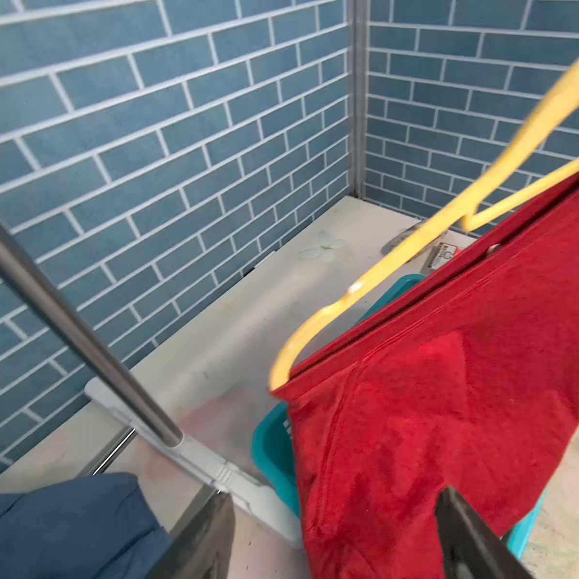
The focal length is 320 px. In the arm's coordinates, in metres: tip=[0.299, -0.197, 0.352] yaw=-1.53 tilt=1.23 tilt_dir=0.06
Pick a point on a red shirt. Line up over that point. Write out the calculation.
Red shirt: at (458, 401)
Spot straight below the gripper: below the image
Error right in the image ≈ 0.103 m
Error up in the image ≈ 0.117 m
Image right, in the arm's axes = (cos(yaw), sin(yaw)) = (cos(-1.53), sin(-1.53)) = (0.041, -0.999)
Image up, in the arm's axes = (-sin(yaw), cos(yaw)) = (0.999, 0.041)
Move = error right × image right + error up × image up = 0.103 × (0.041, -0.999) + 0.117 × (0.999, 0.041) = (0.121, -0.098) m
Target = tip + move = (0.299, -0.197) + (0.121, -0.098) = (0.420, -0.295) m
Distance to move = √(0.121² + (-0.098)²) = 0.156 m
Lined up before moving (within 0.02 m)? 0.156 ≥ 0.02, so no
